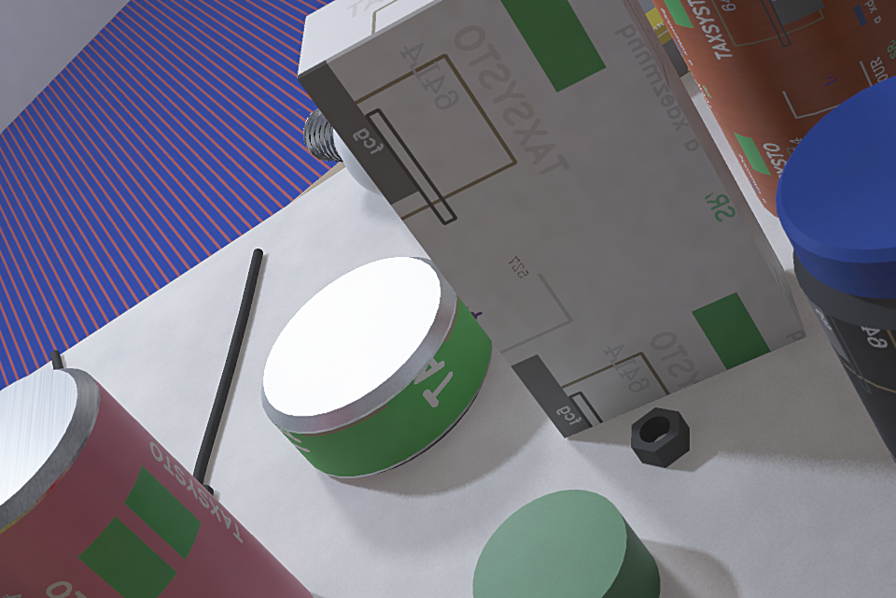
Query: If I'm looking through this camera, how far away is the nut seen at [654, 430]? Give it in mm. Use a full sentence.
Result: From the look of it, the nut seen at [654, 430] is 428 millimetres from the camera.
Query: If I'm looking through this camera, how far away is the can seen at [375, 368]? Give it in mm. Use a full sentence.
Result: From the look of it, the can seen at [375, 368] is 475 millimetres from the camera.
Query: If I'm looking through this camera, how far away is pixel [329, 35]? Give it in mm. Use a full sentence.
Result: From the look of it, pixel [329, 35] is 374 millimetres from the camera.
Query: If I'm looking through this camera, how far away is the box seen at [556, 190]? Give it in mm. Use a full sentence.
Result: From the look of it, the box seen at [556, 190] is 390 millimetres from the camera.
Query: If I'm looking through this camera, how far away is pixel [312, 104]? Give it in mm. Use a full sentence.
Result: From the look of it, pixel [312, 104] is 2581 millimetres from the camera.
